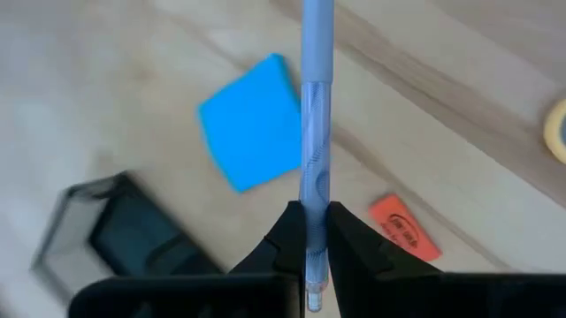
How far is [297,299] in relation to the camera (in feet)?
0.159

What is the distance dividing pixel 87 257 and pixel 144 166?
0.116 m

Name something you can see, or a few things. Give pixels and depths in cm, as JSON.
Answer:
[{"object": "light blue pen", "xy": [316, 105], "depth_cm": 9.5}]

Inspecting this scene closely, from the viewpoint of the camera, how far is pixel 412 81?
0.167m

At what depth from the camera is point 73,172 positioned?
0.956 ft

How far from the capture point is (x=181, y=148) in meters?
0.236

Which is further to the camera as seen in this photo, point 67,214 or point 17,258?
point 17,258

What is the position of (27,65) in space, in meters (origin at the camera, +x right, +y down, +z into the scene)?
(-0.262, -0.098, 0.288)

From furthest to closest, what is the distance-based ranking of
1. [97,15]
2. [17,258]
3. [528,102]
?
[17,258], [97,15], [528,102]

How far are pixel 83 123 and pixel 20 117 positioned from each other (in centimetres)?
9.8

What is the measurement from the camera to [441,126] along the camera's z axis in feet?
0.541

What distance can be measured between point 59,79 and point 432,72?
0.325m

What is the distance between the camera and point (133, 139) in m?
0.254

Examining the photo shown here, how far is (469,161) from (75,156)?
341mm

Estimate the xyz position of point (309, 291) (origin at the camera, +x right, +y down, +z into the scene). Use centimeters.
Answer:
(0.8, 4.5, 9.8)

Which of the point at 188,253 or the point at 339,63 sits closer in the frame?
the point at 339,63

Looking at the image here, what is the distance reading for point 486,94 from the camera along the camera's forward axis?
154 mm

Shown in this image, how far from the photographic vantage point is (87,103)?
0.876ft
